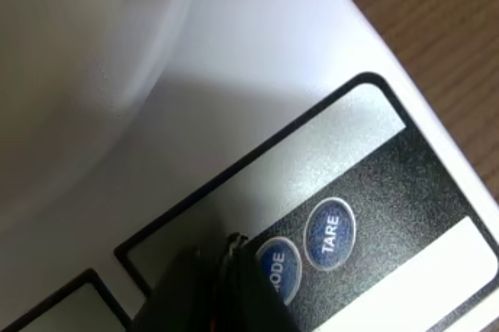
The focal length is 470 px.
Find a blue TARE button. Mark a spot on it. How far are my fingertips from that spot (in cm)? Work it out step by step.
Where the fingertips would meet: at (212, 277), depth ≈ 9.5 cm
Blue TARE button: at (331, 223), depth ≈ 10.0 cm
Ahead = object depth - fingertip depth = 10.0 - 9.5 = 0.5 cm
Right of the fingertips ≈ 2.5 cm
Down from the fingertips ≈ -1.0 cm
Distance = √(ahead² + right² + down²) = √(0.5² + 2.5² + (-1.0)²) = 2.7 cm
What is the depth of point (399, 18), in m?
0.12
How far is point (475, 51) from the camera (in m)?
0.12
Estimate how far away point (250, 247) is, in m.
0.10
